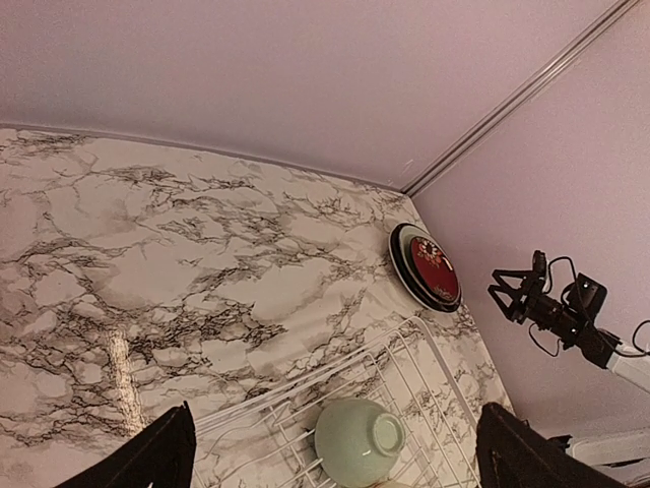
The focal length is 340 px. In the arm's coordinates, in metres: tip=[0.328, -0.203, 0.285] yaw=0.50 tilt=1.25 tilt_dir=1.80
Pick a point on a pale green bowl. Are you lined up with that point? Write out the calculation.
Pale green bowl: pixel (360, 437)
Spot straight below the gripper: (157, 460)
Offset right in the image ~ 0.192 m
Offset up in the image ~ 0.047 m
Image right, in the arm's axes = (cos(yaw), sin(yaw)) = (cos(0.50), sin(0.50)) = (0.878, 0.479)
Image up, in the arm's axes = (-sin(yaw), cos(yaw)) = (-0.479, 0.878)
Move = offset right * image right + offset up * image up = 0.192 * (0.878, 0.479) + 0.047 * (-0.479, 0.878) = (0.146, 0.133) m
Target = tip + move = (0.328, -0.203) + (0.146, 0.133) = (0.474, -0.070) m
Length of the move = sqrt(0.146**2 + 0.133**2) = 0.197 m
Lined up (within 0.02 m)? 0.197 >= 0.02, so no
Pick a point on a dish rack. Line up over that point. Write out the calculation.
Dish rack: pixel (256, 442)
Spot straight below the gripper: (157, 460)
Offset right in the image ~ 0.106 m
Offset up in the image ~ 0.040 m
Image right, in the arm's axes = (cos(yaw), sin(yaw)) = (cos(0.50), sin(0.50)) = (0.878, 0.479)
Image up, in the arm's axes = (-sin(yaw), cos(yaw)) = (-0.479, 0.878)
Move = offset right * image right + offset up * image up = 0.106 * (0.878, 0.479) + 0.040 * (-0.479, 0.878) = (0.074, 0.086) m
Target = tip + move = (0.328, -0.203) + (0.074, 0.086) = (0.402, -0.117) m
Length of the move = sqrt(0.074**2 + 0.086**2) = 0.113 m
Lined up to begin with (within 0.02 m)? 0.113 >= 0.02, so no
